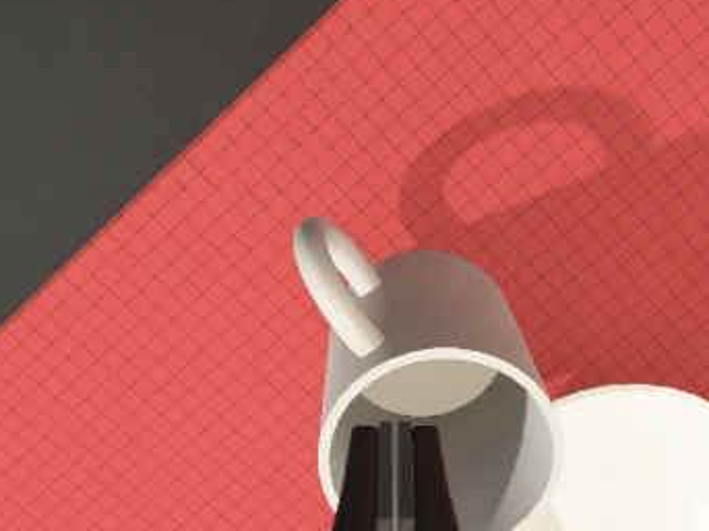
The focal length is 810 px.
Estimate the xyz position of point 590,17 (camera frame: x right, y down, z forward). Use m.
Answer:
(0.080, -0.084, 0.272)

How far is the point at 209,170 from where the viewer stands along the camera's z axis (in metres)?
0.291

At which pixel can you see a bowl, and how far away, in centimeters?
(637, 517), 33.3 centimeters

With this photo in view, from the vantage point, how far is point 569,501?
1.085ft

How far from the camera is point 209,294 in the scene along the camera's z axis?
0.307 m

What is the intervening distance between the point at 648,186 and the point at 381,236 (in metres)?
0.098

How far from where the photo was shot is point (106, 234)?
0.300m

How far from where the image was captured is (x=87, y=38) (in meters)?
0.998

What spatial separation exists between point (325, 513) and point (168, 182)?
0.492 feet

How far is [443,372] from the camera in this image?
1.025ft

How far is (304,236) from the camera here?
0.786ft

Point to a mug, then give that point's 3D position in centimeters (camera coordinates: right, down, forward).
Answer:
[451, 395], at (3.8, 5.0, 31.5)

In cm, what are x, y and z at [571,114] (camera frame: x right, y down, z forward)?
(7.6, -5.3, 28.3)

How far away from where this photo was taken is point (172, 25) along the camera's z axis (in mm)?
992
